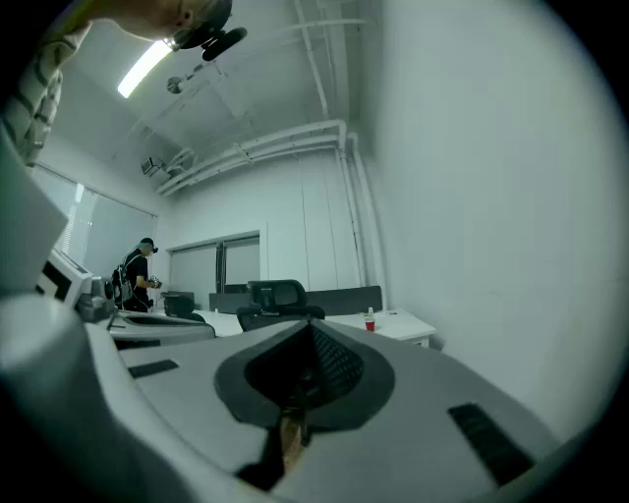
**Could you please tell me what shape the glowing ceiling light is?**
A long, straight bar

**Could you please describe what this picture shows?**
A wide-angle view of a pale office-like room with desks, a black chair, pipes along the wall and ceiling, and someone standing on the left, with part of another person at the upper left.

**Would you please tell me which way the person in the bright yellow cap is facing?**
The cap is dark, not yellow; they face right.

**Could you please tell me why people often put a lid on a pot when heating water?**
A lid keeps the heat in, so the water boils faster.

**What is the distance between the spot at pixel (205, 156) and the spot at pixel (423, 225), measured point to point in m? A rough figure will do. Answer in JSON.**
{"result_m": 3.4}

